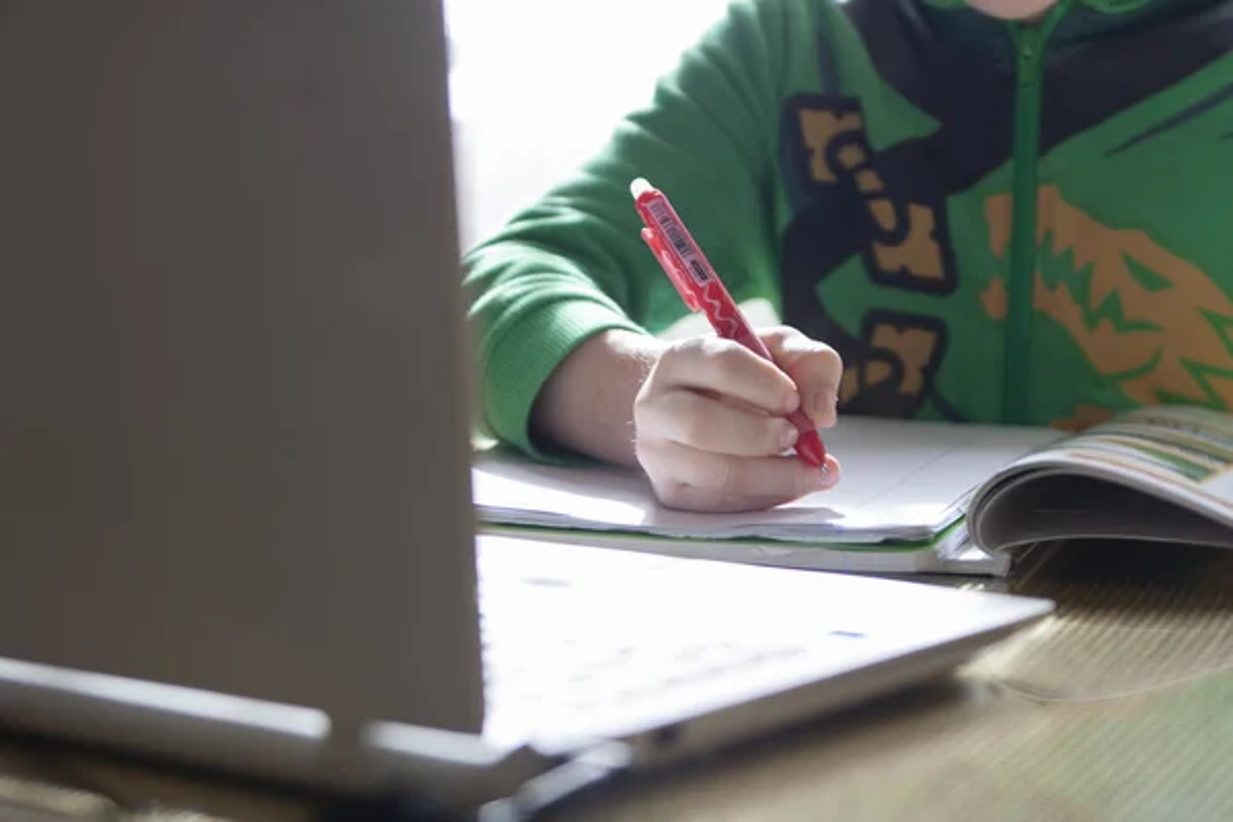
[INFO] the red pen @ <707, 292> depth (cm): 88
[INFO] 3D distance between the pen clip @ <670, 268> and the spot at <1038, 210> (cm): 33
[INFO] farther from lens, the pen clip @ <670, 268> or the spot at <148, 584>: pen clip @ <670, 268>
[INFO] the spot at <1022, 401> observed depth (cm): 117
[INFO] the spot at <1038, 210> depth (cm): 115
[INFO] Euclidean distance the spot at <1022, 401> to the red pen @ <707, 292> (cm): 34
